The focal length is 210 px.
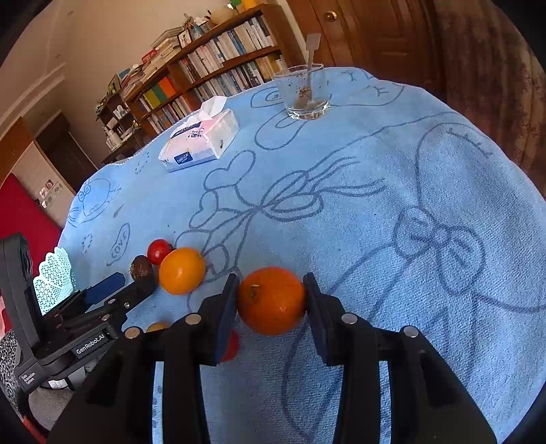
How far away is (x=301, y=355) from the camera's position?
0.108m

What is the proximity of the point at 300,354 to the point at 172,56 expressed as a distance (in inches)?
63.89

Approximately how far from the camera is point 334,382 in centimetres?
9.1

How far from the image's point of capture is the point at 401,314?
0.322ft

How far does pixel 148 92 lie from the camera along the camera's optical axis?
137.9 cm

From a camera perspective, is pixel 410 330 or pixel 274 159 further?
pixel 274 159

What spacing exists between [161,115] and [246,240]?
197.5 cm

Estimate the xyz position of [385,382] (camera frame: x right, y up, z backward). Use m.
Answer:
(0.062, -0.085, -0.077)

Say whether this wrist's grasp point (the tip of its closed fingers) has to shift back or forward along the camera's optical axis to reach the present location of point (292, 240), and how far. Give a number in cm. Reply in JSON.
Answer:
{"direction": "forward", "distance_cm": 3.2}

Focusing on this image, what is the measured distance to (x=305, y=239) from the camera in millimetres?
157

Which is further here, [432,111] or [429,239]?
[432,111]

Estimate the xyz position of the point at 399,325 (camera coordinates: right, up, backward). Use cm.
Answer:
(7.4, -5.8, -9.4)

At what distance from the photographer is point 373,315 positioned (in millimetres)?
105

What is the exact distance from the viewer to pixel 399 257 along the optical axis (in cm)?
11.9

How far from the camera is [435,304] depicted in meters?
0.088

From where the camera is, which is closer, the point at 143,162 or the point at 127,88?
the point at 143,162

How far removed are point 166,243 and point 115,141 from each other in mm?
2674

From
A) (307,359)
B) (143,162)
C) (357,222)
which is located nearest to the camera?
(307,359)

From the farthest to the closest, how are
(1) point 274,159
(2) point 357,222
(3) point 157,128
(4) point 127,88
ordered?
(3) point 157,128
(4) point 127,88
(1) point 274,159
(2) point 357,222

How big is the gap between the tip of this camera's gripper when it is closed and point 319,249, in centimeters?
4.2

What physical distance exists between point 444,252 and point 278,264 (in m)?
0.119

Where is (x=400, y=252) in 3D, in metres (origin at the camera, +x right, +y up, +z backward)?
(0.086, -0.018, -0.120)

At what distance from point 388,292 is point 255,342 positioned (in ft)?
0.299

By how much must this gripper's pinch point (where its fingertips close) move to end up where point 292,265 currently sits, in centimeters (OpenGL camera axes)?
(1.4, 0.7, -2.0)

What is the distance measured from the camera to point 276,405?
92 millimetres

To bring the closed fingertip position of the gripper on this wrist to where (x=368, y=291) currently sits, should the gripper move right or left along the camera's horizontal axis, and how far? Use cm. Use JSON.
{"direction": "right", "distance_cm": 5.9}
